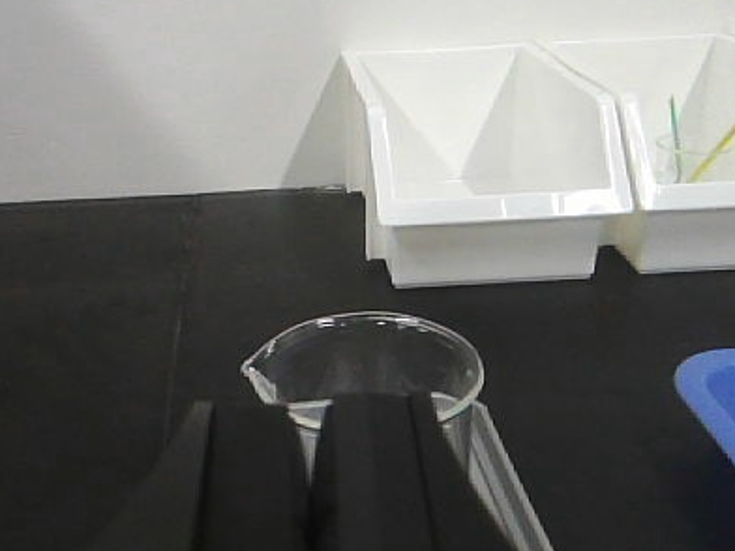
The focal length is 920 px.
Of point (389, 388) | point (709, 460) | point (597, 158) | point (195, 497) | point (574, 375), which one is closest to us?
point (195, 497)

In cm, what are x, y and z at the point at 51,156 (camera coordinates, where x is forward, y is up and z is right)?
(74.5, 9.8, -25.9)

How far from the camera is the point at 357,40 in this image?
0.738 meters

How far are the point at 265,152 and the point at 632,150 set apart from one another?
1.019 feet

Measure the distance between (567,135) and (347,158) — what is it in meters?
0.205

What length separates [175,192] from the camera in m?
0.769

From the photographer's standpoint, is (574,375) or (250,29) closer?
(574,375)

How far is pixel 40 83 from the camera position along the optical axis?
0.718m

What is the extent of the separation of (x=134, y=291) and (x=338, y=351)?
0.294 m

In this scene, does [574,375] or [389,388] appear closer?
[389,388]

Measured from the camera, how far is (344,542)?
86 mm

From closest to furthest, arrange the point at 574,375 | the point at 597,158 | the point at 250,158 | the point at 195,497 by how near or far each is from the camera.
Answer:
the point at 195,497 < the point at 574,375 < the point at 597,158 < the point at 250,158

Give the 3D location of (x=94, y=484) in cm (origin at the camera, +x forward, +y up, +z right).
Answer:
(42.0, -9.5, -12.4)

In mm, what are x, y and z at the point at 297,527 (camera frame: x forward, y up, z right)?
(91, -25, -7)

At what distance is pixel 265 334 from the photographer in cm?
54.3

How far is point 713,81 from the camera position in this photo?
0.755m

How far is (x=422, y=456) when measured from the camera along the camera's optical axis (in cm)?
10.2

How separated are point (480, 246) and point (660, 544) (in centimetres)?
23.8

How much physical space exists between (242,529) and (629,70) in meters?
0.739

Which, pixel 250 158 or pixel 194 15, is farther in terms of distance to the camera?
pixel 250 158

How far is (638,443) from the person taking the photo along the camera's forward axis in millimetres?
452

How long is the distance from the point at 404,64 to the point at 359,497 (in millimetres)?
678

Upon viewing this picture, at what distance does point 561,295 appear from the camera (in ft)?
1.934
